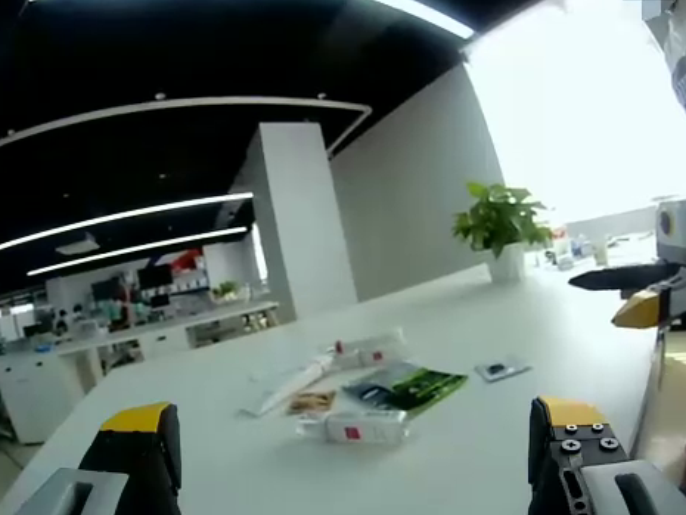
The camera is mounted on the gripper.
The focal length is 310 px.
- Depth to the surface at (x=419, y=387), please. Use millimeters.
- 378mm
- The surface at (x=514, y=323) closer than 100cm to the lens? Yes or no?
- yes
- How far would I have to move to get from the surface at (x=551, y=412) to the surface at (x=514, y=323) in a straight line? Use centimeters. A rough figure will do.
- 53cm
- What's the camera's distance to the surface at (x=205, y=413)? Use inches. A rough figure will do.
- 15in
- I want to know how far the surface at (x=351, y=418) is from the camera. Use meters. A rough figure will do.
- 0.29m
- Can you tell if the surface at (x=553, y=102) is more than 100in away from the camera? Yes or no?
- no
